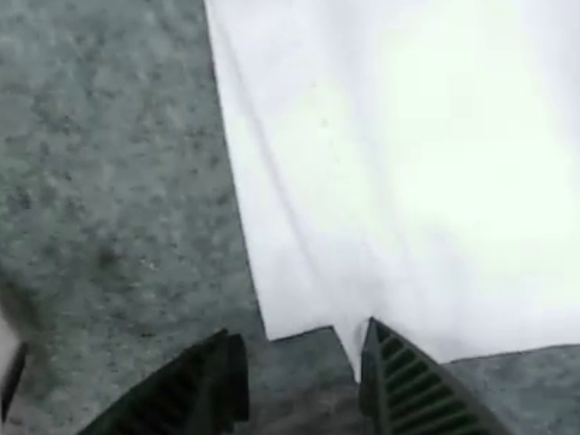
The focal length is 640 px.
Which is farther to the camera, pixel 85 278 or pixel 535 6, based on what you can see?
pixel 85 278

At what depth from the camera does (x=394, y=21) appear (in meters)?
0.104

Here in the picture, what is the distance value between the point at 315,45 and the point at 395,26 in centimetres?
1.3

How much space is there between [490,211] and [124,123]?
0.219 ft

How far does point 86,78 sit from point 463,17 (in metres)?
0.064

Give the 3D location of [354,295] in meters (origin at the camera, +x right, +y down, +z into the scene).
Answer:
(0.012, 0.015, 0.123)

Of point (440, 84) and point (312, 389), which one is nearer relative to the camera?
point (440, 84)

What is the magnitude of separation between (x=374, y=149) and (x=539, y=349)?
5.2 cm

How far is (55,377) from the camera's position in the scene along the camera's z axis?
0.445 feet

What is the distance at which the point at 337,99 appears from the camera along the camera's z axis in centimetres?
10.9

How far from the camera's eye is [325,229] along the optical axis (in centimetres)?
11.8

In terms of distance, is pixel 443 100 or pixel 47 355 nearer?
pixel 443 100

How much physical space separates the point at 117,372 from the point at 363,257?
0.058 meters

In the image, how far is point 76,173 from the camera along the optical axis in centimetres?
11.9

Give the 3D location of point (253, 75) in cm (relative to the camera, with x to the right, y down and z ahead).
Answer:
(-0.6, -2.4, 11.0)

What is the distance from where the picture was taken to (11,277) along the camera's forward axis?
0.127m

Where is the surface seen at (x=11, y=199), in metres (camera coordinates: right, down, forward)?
(-0.053, -0.003, 0.122)

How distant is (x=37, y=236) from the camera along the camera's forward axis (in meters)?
0.124

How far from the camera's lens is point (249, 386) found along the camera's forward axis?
0.134 meters

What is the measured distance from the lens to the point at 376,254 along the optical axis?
0.119m
